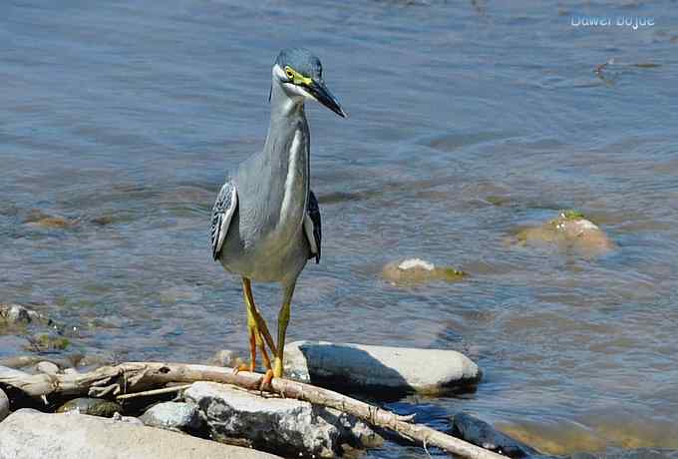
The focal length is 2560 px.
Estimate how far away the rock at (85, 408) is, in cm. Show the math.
Endpoints: (60, 405), (122, 411)
Actual span ≈ 28.1 cm
Span in the image = √((122 − 60)² + (411 − 405)²) = 62 px
Depth = focal length × actual span ÷ span in the image = 2560 × 28.1 ÷ 62 = 1160.3 cm
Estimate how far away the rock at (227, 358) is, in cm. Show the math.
Endpoints: (212, 357), (241, 361)
Actual span ≈ 15.4 cm
Span in the image = √((241 − 212)² + (361 − 357)²) = 29 px
Depth = focal length × actual span ÷ span in the image = 2560 × 15.4 ÷ 29 = 1359.4 cm
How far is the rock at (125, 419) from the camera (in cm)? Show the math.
Endpoints: (111, 418), (143, 423)
Actual span ≈ 14.6 cm
Span in the image = √((143 − 111)² + (423 − 418)²) = 32 px
Depth = focal length × actual span ÷ span in the image = 2560 × 14.6 ÷ 32 = 1168.0 cm
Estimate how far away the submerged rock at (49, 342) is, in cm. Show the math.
Endpoints: (28, 342), (70, 342)
Actual span ≈ 22.4 cm
Span in the image = 70 − 28 = 42 px
Depth = focal length × actual span ÷ span in the image = 2560 × 22.4 ÷ 42 = 1365.3 cm
